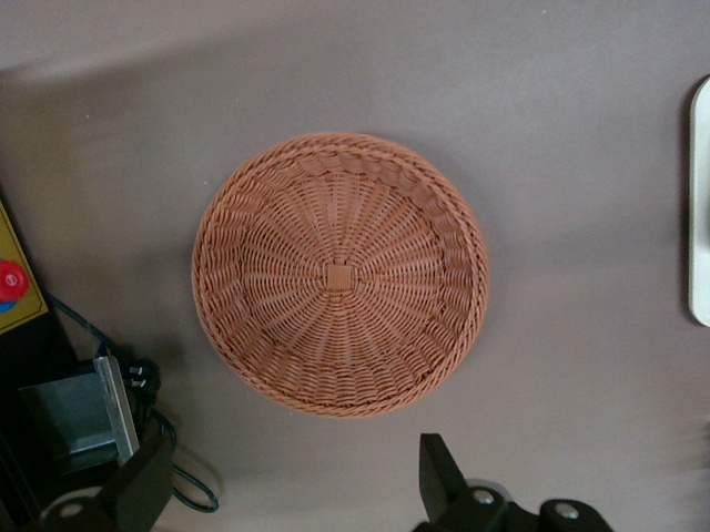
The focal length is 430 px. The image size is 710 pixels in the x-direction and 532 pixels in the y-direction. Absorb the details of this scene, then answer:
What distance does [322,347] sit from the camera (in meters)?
0.485

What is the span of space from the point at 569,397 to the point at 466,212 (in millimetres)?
275

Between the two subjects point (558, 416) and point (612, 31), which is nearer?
point (612, 31)

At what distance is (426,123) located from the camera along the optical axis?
1.399 feet

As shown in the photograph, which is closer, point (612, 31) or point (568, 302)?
point (612, 31)

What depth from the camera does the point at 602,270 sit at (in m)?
0.460

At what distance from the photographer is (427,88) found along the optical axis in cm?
41.7

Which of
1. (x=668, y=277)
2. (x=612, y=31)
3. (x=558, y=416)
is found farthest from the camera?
(x=558, y=416)

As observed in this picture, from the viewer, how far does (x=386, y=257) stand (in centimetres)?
45.0

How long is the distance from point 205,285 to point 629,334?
46.3 centimetres

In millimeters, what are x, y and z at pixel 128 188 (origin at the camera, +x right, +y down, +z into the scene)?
(-246, -88, 457)

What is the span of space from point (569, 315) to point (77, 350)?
1.894ft

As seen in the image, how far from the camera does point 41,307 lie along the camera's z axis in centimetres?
47.7

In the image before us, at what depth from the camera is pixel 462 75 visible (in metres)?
0.413

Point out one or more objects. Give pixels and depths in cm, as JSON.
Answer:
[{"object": "basket", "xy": [341, 274], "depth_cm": 45.8}]

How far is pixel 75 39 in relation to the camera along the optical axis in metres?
0.419

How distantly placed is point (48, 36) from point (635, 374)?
71.6 centimetres

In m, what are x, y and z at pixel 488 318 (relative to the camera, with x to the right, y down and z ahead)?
(0.146, 0.053, 0.480)
